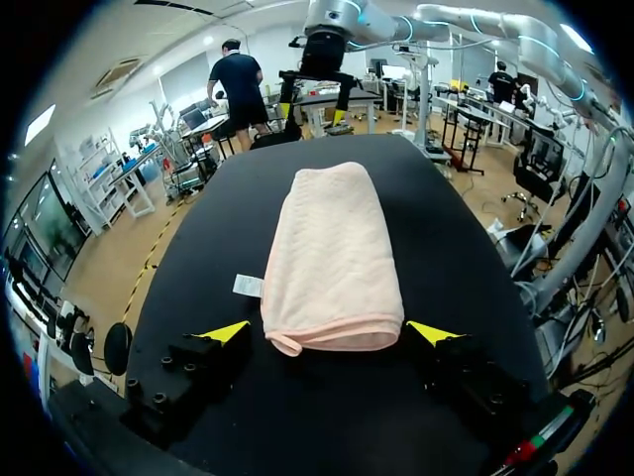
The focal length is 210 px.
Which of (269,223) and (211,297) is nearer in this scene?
(211,297)

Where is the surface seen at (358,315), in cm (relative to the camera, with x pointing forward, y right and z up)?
(19.7, 3.2, -6.9)

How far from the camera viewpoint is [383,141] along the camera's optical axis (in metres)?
0.616

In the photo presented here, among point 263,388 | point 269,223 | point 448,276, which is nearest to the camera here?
point 263,388

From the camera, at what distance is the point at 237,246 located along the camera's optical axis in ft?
1.156

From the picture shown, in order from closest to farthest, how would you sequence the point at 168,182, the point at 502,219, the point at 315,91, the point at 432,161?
the point at 502,219, the point at 315,91, the point at 432,161, the point at 168,182

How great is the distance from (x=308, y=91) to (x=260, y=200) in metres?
1.797

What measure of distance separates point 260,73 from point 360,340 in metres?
2.210

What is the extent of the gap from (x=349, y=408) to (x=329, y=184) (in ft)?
1.122

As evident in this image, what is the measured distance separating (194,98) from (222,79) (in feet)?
8.714

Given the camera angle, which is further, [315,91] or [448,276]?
[315,91]

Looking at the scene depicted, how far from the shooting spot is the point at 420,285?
26.3 cm

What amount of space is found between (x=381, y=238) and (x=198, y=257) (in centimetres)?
32.4

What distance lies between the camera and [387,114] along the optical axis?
3.174m

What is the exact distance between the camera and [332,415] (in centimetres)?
16.8

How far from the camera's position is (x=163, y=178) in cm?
225.9

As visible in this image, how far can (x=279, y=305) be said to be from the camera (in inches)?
8.81

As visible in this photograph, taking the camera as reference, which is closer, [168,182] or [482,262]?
[482,262]

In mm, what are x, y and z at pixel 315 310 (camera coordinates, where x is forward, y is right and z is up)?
(213, -10, -68)

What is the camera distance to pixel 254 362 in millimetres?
216

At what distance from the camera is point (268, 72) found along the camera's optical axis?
280.6 centimetres

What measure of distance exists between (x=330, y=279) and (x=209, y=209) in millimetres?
382

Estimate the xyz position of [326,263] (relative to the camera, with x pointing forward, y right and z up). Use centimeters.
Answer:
(25.6, 0.2, -2.2)
